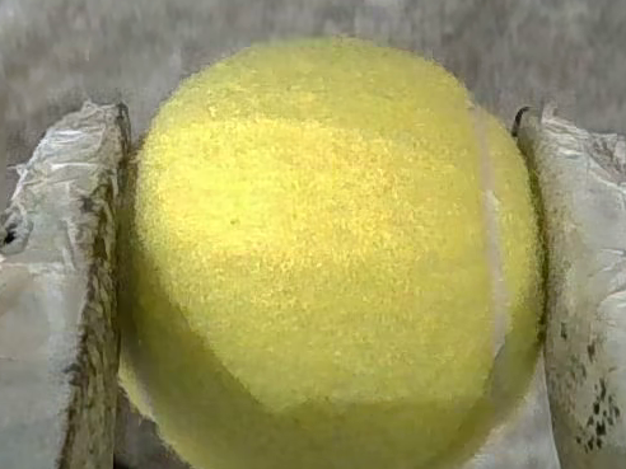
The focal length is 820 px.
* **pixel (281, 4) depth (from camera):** 55 centimetres
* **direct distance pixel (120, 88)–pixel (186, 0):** 8 centimetres
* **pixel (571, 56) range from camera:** 55 centimetres
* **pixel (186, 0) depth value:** 55 centimetres
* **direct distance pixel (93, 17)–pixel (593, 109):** 35 centimetres
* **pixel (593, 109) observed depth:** 56 centimetres
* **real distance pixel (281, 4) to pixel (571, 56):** 20 centimetres
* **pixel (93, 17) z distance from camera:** 55 centimetres
